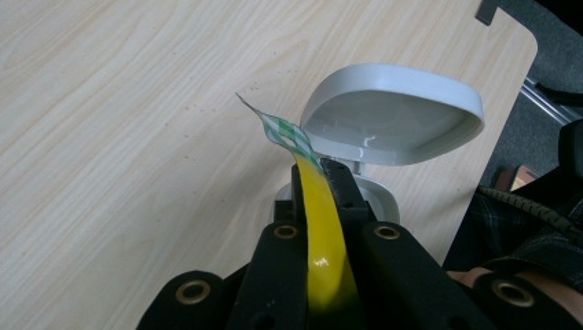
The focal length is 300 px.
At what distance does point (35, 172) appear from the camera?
23.5cm

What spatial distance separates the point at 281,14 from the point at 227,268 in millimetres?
255

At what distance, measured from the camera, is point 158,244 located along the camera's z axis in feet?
0.796

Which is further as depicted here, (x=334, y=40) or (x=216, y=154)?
(x=334, y=40)

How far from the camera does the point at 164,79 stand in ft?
0.891

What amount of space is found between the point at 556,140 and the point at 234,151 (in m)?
1.381

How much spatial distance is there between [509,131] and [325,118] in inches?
49.07

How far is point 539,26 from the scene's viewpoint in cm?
124.6

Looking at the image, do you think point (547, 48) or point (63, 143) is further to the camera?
point (547, 48)

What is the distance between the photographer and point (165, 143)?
26.0 centimetres

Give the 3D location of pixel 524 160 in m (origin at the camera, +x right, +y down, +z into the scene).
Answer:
(0.862, -0.018, 1.096)

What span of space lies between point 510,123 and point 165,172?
1.278 m

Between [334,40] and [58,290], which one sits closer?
[58,290]

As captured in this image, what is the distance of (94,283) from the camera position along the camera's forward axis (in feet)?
0.747

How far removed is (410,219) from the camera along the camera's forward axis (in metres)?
0.291

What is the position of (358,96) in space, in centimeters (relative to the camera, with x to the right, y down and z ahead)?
(2.8, -2.8, 12.4)

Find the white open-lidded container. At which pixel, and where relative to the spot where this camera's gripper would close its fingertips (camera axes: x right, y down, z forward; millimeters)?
[385,120], offset (36, -29, 32)

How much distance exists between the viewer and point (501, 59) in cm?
35.7
